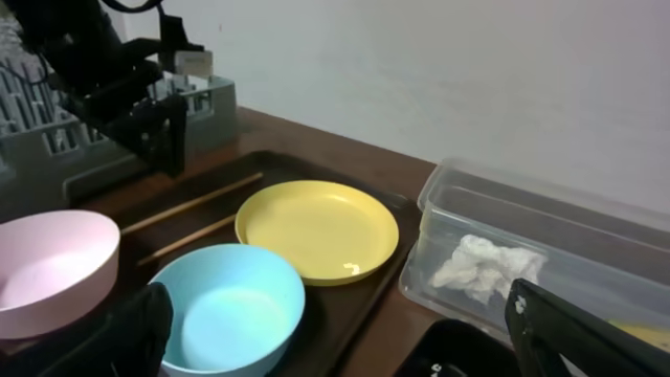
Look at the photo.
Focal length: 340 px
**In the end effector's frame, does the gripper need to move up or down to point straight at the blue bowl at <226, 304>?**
To aim directly at the blue bowl at <226, 304>, the end effector must shift, in its own frame, down.

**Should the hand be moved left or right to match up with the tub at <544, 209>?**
right

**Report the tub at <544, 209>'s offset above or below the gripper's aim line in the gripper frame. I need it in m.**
In gripper coordinates, the vertical correction needed to align with the tub at <544, 209> is 0.095 meters down.

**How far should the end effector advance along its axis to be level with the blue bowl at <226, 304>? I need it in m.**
0.155 meters or so.

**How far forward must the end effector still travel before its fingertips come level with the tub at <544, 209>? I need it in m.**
0.237 meters from the fingertips.

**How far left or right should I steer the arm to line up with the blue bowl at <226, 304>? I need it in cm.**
9.3 centimeters left to line up with the blue bowl at <226, 304>.

